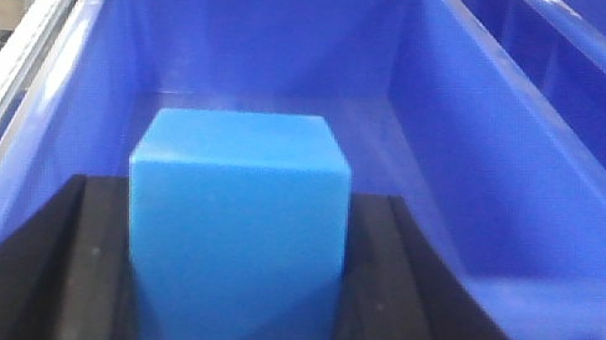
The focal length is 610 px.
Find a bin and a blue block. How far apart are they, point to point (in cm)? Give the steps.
Bin: at (262, 37), depth ≈ 69.1 cm
Blue block: at (241, 231), depth ≈ 9.6 cm
Gap across the image ≈ 9.9 cm
Depth gap = 69.1 - 9.6 = 59.5 cm
Distance = √(gap across the image² + depth gap²) = √(9.9² + 59.5²) = 60.3 cm
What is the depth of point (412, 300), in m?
0.083
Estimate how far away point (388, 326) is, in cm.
7.9
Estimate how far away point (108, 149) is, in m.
0.563
